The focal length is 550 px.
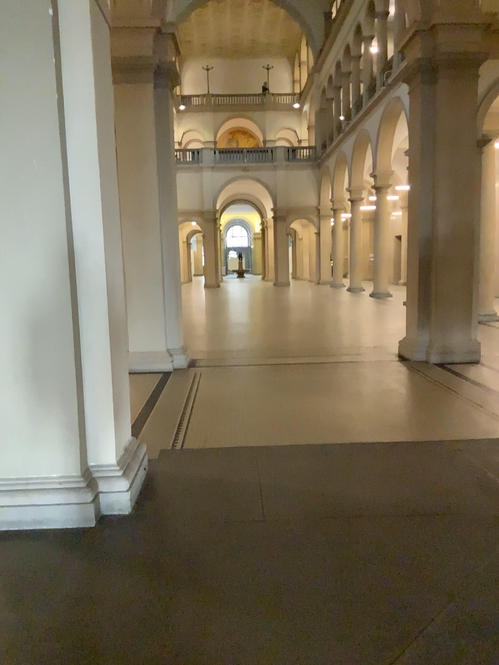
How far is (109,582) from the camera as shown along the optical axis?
2650 mm

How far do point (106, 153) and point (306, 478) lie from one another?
252cm

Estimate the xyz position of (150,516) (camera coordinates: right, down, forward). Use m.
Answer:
(-0.59, 1.16, 3.32)

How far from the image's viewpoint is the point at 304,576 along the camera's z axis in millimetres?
2656

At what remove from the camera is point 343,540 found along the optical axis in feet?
9.80

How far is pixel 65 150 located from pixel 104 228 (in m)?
0.48

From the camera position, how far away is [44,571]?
2750 millimetres

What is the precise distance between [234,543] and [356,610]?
0.80 m

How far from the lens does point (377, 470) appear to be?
3.97 metres

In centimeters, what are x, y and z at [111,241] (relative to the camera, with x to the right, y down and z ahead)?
(-83, -51, 336)

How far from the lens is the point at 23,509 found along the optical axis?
10.7 ft

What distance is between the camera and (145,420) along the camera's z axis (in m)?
4.88

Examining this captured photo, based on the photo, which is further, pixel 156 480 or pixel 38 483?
pixel 156 480

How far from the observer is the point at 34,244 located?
10.3ft

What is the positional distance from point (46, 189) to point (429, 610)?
9.43ft

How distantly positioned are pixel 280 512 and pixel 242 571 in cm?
69

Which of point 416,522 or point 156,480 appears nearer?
point 416,522

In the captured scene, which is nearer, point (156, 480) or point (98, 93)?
point (98, 93)

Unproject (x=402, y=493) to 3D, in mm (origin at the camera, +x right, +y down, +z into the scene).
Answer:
(998, 1089, 3559)

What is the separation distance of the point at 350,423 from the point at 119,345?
2371 millimetres

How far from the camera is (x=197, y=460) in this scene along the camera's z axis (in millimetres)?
4238
